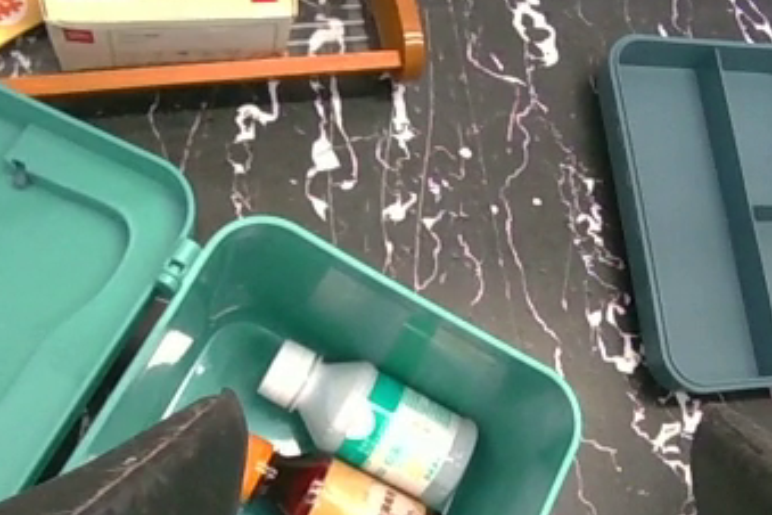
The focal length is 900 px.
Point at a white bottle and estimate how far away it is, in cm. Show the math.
Position in the image: (381, 427)
Endpoints: (269, 367), (464, 469)
Size in pixels = √((464 − 269)² + (469 − 367)²) = 220 px
Physical size ≈ 9.9 cm
Depth = focal length × physical size / size in pixels = 900 × 9.9 / 220 = 40.5 cm
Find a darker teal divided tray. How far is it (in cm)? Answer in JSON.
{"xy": [754, 285], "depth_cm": 52.2}
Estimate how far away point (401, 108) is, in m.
0.499
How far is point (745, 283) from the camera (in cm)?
52.9
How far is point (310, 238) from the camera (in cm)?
33.0
